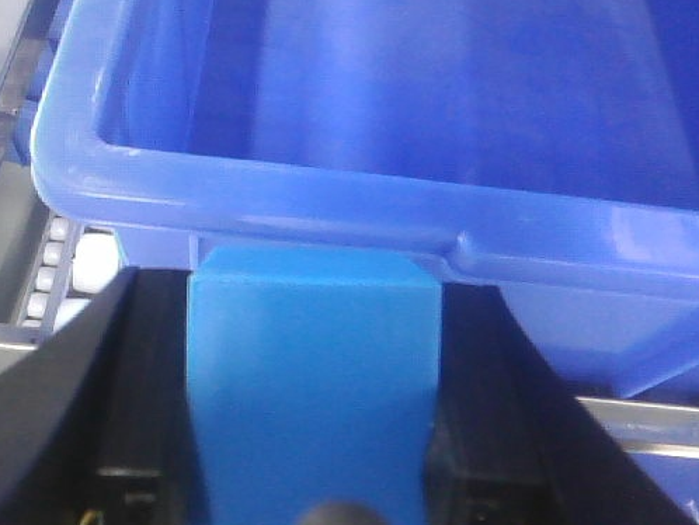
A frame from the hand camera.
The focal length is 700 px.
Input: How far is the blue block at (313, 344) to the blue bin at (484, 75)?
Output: around 38.5 cm
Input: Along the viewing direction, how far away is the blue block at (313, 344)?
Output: around 9.6 cm
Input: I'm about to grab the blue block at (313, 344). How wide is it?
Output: around 3.4 cm
